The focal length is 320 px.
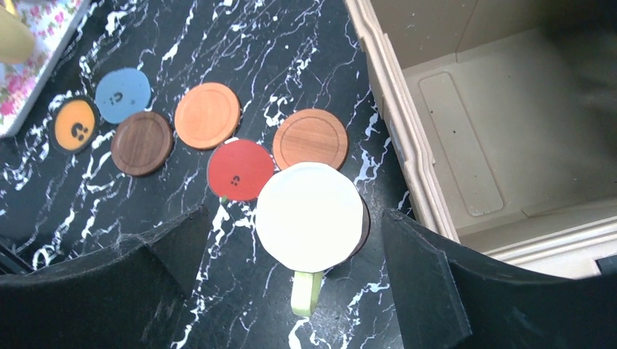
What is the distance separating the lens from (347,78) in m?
0.39

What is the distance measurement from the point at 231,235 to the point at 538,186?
13.16 inches

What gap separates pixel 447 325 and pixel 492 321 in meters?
0.02

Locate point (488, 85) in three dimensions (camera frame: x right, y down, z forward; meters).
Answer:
(0.198, -0.102, 0.346)

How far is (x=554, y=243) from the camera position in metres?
0.16

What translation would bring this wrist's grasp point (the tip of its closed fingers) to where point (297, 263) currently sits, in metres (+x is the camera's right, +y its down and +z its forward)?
(0.000, 0.045, 0.082)

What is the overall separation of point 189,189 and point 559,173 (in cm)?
41.0

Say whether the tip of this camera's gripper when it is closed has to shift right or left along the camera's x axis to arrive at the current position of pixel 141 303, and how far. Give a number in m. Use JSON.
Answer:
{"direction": "left", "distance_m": 0.040}

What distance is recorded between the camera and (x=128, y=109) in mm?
437

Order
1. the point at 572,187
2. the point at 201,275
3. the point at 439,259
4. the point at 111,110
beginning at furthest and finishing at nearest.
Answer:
the point at 111,110
the point at 201,275
the point at 572,187
the point at 439,259

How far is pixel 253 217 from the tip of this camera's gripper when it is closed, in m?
0.23

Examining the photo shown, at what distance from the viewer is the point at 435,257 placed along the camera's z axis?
0.09 m

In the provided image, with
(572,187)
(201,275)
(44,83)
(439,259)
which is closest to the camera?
(439,259)

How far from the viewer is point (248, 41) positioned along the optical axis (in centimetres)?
42.3

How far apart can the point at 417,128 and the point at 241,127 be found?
0.864ft

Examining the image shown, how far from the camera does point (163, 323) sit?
0.10 m

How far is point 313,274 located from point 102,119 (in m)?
0.39

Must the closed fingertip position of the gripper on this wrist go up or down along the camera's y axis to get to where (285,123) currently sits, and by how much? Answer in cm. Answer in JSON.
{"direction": "up", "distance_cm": 8.3}

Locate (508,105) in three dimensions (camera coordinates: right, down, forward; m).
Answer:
(0.215, -0.079, 0.338)

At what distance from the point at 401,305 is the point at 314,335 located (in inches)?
9.71

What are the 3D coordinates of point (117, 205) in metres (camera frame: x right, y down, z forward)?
(-0.251, 0.036, 0.409)

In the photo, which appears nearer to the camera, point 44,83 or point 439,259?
point 439,259

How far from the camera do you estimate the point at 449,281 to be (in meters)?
0.08

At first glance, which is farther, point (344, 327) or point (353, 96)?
point (353, 96)

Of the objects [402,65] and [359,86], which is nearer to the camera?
[402,65]

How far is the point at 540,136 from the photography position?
325mm

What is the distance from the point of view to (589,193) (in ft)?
1.00
